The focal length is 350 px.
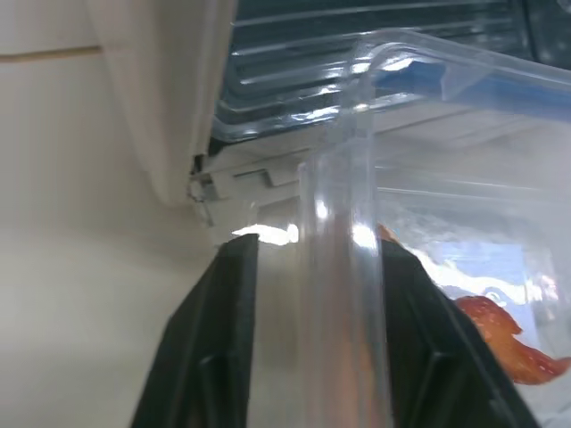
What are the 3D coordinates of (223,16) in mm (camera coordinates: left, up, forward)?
(12, 39, 68)

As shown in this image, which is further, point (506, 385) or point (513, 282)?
point (513, 282)

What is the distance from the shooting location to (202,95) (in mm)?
81

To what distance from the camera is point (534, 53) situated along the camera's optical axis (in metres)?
0.19

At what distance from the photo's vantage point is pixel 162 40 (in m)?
0.06

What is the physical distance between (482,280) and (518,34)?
5.38 inches

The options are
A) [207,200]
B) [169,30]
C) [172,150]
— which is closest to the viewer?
[169,30]

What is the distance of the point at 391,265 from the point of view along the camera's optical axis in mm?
77

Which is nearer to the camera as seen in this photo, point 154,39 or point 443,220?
point 154,39

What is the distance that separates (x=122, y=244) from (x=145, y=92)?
94 mm

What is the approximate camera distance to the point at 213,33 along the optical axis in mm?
68

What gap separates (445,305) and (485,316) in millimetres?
119

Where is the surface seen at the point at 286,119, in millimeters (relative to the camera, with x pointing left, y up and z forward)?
(-1, 37, 137)

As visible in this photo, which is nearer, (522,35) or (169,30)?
(169,30)

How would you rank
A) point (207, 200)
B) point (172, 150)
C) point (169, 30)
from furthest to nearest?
1. point (207, 200)
2. point (172, 150)
3. point (169, 30)

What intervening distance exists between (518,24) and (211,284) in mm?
223

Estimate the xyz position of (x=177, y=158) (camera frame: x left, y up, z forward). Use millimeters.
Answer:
(33, 17, 107)

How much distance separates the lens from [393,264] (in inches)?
3.03

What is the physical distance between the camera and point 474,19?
0.18 metres

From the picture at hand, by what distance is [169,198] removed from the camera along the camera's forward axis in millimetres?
143

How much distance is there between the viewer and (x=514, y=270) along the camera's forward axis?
192 millimetres
